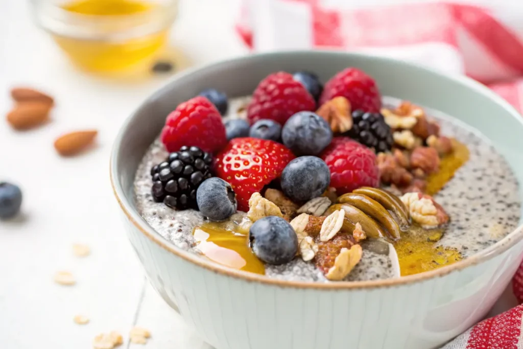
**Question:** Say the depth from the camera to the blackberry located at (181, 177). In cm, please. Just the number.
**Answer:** 29.4

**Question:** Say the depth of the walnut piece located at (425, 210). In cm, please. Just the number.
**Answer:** 29.0

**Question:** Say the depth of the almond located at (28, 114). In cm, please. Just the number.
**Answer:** 41.5

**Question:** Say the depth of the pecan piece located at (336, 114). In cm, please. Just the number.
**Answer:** 32.3

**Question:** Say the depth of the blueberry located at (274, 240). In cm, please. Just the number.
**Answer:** 26.4

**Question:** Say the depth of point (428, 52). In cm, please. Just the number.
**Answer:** 41.0

